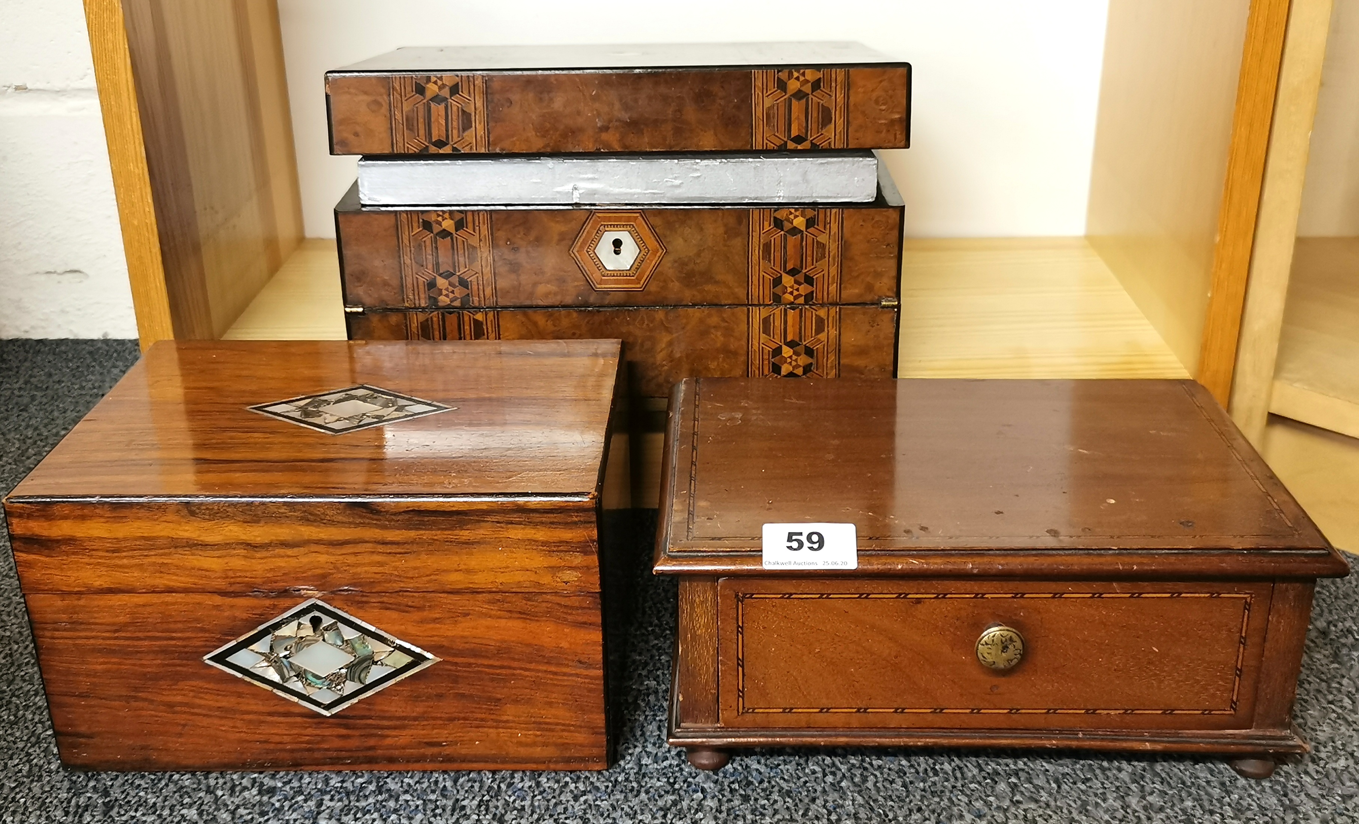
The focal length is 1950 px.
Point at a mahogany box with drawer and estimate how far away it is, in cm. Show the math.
Pixel: (981, 570)
Opposite edges: (661, 548), (1346, 570)
Apparent size = sqrt((1346 - 661)^2 + (570 - 548)^2) = 685 px
Physical size ≈ 31.0 cm
Depth = focal length * physical size / apparent size = 1950 * 31.0 / 685 = 88.2 cm
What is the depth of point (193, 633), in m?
0.878
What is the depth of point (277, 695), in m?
0.890
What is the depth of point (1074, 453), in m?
0.926
